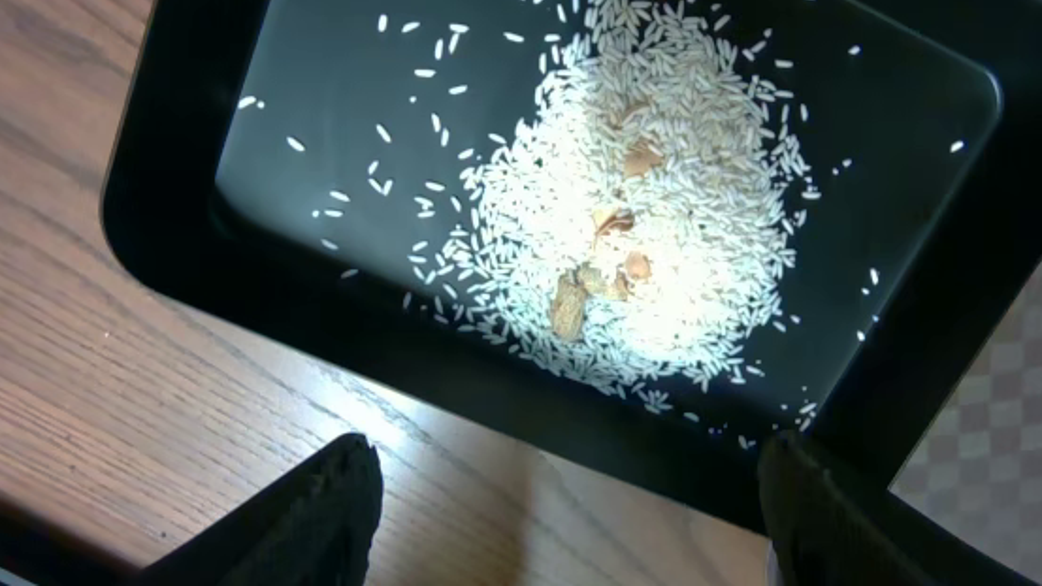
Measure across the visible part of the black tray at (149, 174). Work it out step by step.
Physical span ≈ 28.4 cm
Edge pixels: (128, 100), (1024, 283)
Span in the image = √((1024 - 128)² + (283 - 100)²) = 914 px
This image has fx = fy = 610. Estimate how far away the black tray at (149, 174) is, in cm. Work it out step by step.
Distance = focal length × physical span / span in the image = 610 × 28.4 / 914 = 19.0 cm
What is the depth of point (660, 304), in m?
0.233
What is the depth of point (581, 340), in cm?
23.9
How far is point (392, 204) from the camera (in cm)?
22.6
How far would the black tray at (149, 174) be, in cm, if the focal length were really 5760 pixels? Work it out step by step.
Distance = focal length × physical span / span in the image = 5760 × 28.4 / 914 = 179.0 cm
